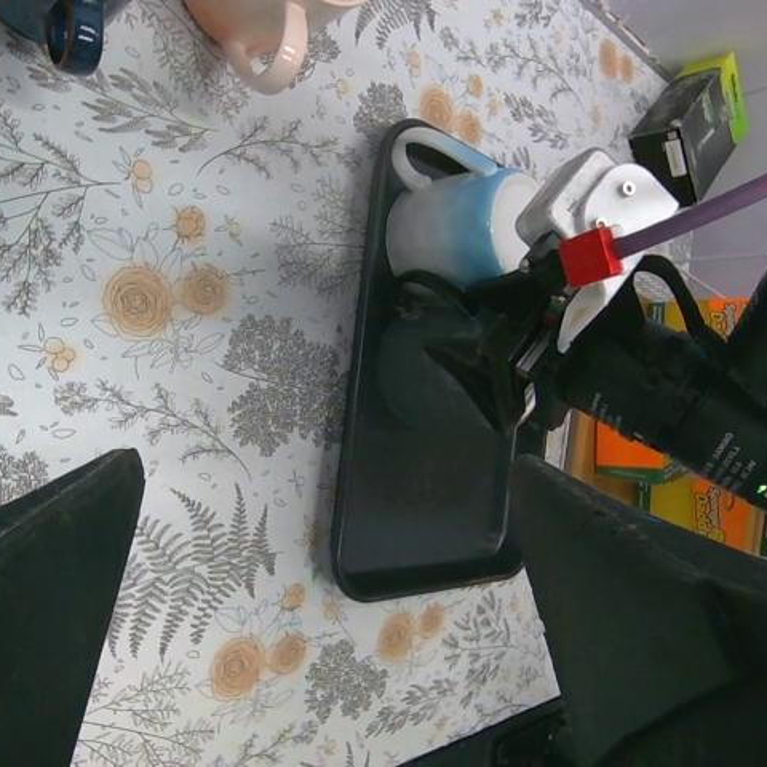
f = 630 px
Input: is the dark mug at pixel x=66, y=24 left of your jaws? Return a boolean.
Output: True
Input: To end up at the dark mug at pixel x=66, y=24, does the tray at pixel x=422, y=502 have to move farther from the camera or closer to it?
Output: Closer.
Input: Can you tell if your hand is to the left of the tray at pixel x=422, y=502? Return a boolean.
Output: True
